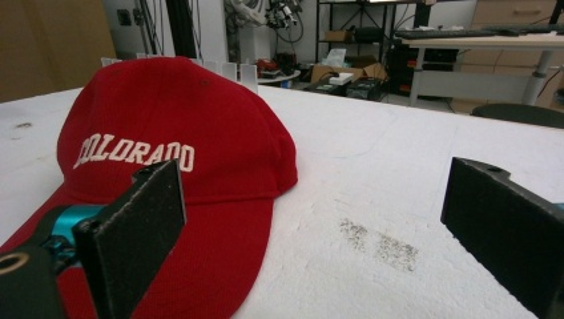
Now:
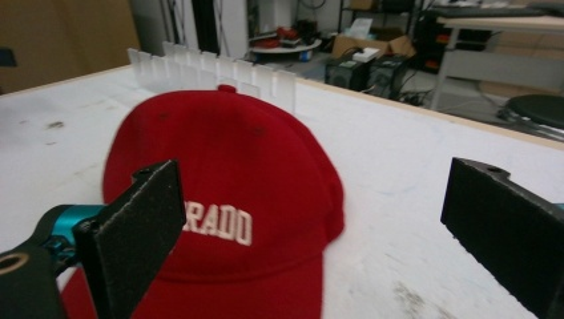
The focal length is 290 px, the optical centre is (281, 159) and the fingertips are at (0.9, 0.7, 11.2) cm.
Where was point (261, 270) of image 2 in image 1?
[205, 200]
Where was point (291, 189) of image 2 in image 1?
[234, 127]
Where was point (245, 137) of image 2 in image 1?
[192, 85]
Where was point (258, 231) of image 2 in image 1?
[201, 161]
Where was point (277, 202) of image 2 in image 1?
[220, 138]
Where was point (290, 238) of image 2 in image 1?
[234, 171]
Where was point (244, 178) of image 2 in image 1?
[190, 120]
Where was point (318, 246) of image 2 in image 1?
[265, 188]
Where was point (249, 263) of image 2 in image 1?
[191, 189]
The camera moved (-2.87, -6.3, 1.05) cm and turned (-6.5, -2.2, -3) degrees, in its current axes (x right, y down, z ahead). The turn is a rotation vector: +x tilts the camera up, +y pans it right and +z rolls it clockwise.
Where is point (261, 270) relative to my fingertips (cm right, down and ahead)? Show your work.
In image 1: (205, 200)
Lens distortion: small
With the camera's turn undone = (205, 200) rotated by (6.5, 2.2, 3) degrees = (216, 163)
Parallax in y = 163 − 270 = -107 px
Pixels from centre = 163 − 159 = 4 px
Depth = (focal length × move down − pixels from centre × move ahead) / parallax = (290 × (-6.3) − 4 × 1.05) / (-107) = (-1827 − 4.2) / (-107) = -1831.2 / (-107) = 17.1 cm
Right of the camera = (x − centre x) × depth / focal length = (261 − 281) × 17.1 / 290 = -1.2 cm
Down from the camera = (y − centre y) × depth / focal length = (270 − 159) × 17.1 / 290 = 6.5 cm
From the fingertips = (right, down, depth) − fingertips = (-1.2, 6.5, 17.1) − (0.9, 0.7, 11.2) = (-2.1, 5.8, 5.9) cm
Would closing now pinch that exact spot? no
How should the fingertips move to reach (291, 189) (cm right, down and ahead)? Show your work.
In image 1: (234, 127)
Lens distortion: small
With the camera's turn undone = (234, 127) rotated by (6.5, 2.2, 3) degrees = (247, 91)
Parallax in y = 91 − 189 = -98 px
Pixels from centre = 91 − 159 = -68 px
Depth = (focal length × move down − pixels from centre × move ahead) / parallax = (290 × (-6.3) − (-68) × 1.05) / (-98) = (-1827 − (-71.4)) / (-98) = -1755.6 / (-98) = 17.9 cm
Right of the camera = (x − centre x) × depth / focal length = (291 − 281) × 17.9 / 290 = 0.6 cm
Down from the camera = (y − centre y) × depth / focal length = (189 − 159) × 17.9 / 290 = 1.9 cm
From the fingertips = (right, down, depth) − fingertips = (0.6, 1.9, 17.9) − (0.9, 0.7, 11.2) = (-0.3, 1.2, 6.7) cm
Would closing now pinch that exact spot? no
